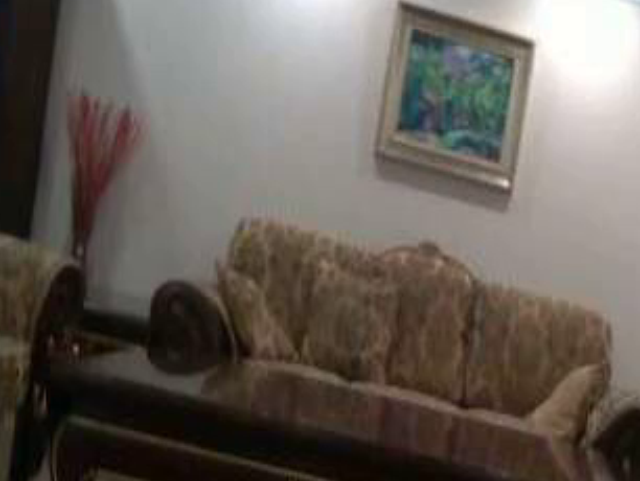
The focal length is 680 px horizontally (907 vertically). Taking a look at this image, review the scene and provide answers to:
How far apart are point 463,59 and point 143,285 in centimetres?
199.9

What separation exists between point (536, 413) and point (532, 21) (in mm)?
1688

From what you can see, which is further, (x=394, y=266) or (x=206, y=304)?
(x=394, y=266)

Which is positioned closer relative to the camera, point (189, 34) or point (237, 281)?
point (237, 281)

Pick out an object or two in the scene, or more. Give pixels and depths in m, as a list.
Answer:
- table (348, 431): 1.795 m

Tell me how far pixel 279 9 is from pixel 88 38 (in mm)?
1036

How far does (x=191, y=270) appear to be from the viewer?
3885 millimetres

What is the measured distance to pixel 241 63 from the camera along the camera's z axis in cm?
399.5

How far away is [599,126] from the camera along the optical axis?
368.9 cm

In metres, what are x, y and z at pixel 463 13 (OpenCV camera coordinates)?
(0.817, -0.954, 3.840)

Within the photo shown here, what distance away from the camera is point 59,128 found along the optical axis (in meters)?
4.111

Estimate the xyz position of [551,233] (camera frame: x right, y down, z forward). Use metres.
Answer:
(1.308, -0.041, 3.695)

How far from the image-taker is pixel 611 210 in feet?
11.972

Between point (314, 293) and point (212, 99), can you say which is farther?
point (212, 99)

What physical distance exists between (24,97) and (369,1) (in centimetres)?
182.6

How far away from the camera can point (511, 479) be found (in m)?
1.683

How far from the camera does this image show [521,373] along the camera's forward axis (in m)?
3.331

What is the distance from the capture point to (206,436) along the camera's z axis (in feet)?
5.963
